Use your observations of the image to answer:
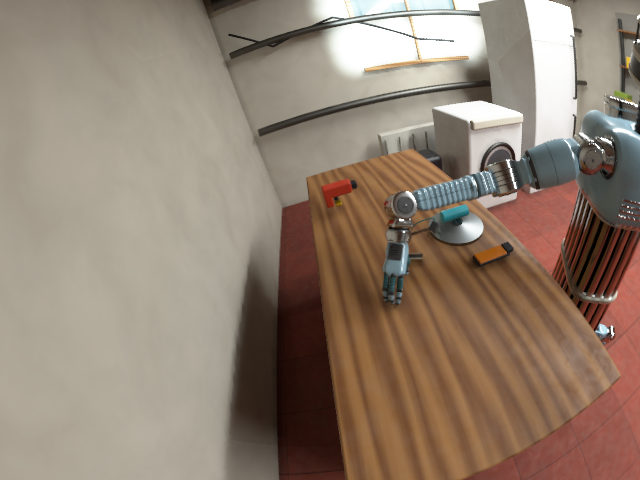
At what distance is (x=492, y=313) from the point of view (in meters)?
0.499

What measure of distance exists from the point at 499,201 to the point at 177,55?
8.802ft

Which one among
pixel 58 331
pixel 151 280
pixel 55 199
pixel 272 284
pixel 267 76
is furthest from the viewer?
pixel 267 76

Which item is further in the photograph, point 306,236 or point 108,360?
point 306,236

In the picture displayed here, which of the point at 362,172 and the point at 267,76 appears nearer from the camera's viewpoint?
the point at 362,172

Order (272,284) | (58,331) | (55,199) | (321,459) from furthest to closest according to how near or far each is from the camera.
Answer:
(272,284)
(321,459)
(55,199)
(58,331)

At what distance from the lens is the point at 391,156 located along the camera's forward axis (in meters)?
1.320

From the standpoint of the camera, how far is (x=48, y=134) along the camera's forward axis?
1.167 ft

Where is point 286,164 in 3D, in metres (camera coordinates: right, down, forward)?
(-0.363, -0.819, 2.765)

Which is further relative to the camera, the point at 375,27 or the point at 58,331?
the point at 375,27

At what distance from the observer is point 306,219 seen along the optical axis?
270.5 centimetres

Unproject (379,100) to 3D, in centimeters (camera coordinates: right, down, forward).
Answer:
(57.6, -135.0, 226.3)

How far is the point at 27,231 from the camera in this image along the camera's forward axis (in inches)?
11.66

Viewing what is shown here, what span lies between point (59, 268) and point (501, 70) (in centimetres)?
308.6

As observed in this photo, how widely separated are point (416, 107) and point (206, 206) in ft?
7.924

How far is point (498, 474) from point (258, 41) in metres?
3.356

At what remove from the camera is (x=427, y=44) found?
6.760ft

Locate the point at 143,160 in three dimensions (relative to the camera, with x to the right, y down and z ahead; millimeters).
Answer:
(-630, -284, 766)

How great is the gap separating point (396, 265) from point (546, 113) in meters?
2.320

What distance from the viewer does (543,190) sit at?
6.424 feet

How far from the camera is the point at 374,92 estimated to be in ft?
7.788

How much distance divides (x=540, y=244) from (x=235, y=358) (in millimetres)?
2169

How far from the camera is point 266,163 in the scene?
273.4 cm
